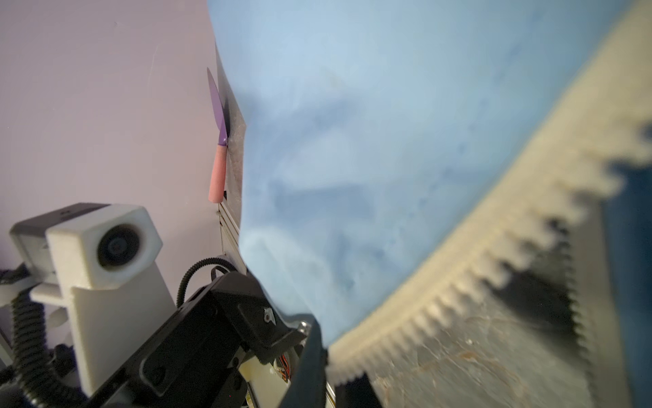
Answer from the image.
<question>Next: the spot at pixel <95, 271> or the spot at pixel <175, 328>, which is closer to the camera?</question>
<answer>The spot at pixel <95, 271></answer>
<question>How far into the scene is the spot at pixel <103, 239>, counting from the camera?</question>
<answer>10.5 centimeters</answer>
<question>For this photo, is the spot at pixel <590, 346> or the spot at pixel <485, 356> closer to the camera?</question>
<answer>The spot at pixel <590, 346></answer>
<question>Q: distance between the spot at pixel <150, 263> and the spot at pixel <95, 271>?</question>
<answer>2.4 centimeters</answer>
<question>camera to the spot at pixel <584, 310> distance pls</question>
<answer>7.5 centimeters</answer>
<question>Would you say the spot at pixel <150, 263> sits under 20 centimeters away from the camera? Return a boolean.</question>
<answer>True</answer>
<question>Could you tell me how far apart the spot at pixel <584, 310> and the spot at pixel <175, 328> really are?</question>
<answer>18.5 centimeters</answer>
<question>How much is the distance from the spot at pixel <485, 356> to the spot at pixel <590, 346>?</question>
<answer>3.8 centimeters</answer>
